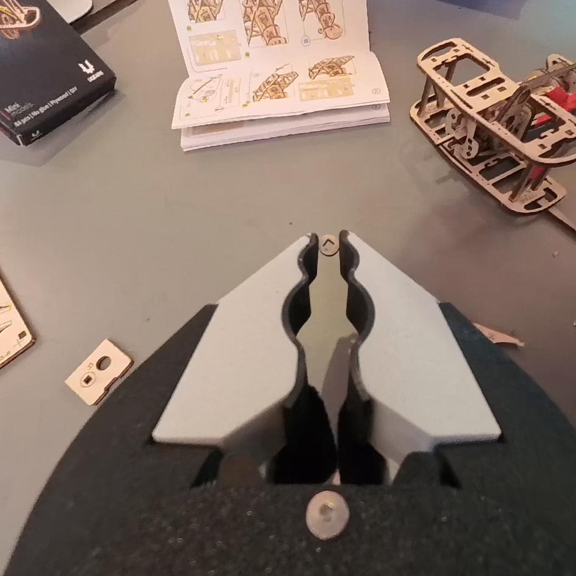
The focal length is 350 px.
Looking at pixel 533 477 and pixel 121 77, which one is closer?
pixel 533 477

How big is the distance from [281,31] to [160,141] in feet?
0.464

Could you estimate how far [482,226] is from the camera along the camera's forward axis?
0.207 meters

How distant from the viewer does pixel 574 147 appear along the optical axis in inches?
8.57

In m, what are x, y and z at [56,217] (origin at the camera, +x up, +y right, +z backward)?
(0.052, -0.163, -0.275)

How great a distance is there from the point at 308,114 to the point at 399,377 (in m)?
0.247

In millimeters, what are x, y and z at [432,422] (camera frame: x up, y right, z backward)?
(-26, 28, -64)

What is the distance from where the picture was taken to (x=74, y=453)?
68 millimetres

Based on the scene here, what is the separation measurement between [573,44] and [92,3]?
491 millimetres

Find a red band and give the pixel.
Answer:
(564, 96)

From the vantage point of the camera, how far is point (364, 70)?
261mm

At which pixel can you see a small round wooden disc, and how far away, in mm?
(328, 245), 220 mm

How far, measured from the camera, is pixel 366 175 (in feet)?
0.792

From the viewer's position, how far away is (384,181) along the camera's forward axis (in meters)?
0.236

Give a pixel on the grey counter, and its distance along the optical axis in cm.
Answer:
(232, 200), 25.3 cm

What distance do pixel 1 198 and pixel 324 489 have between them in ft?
1.111

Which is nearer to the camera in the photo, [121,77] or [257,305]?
[257,305]

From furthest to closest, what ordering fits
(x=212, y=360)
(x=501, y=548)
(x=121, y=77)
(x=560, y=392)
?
(x=121, y=77) > (x=560, y=392) > (x=212, y=360) > (x=501, y=548)

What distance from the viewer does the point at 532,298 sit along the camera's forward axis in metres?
0.183

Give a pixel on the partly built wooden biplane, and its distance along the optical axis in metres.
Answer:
(506, 123), 0.189 metres

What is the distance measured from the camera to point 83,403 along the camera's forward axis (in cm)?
21.0

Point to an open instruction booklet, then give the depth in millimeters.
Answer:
(277, 47), 301 millimeters
